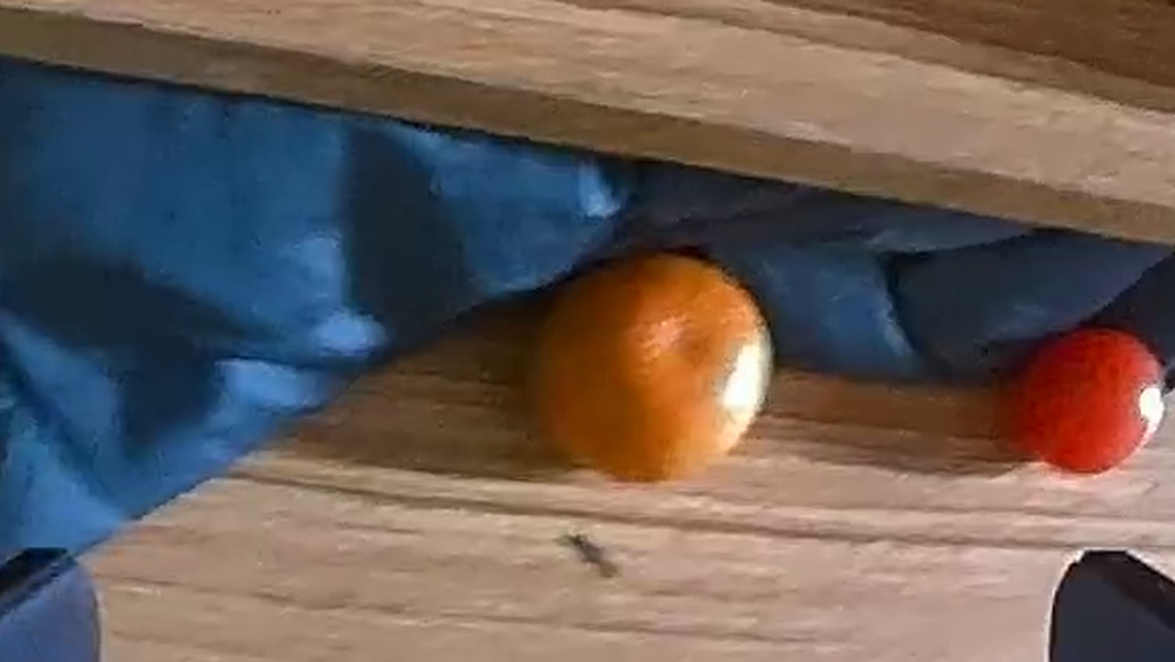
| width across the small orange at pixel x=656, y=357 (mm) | 34 |
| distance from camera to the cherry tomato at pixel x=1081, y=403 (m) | 0.231 |
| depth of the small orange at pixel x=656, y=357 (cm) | 20.2 |
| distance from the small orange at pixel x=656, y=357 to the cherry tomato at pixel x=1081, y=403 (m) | 0.078 |
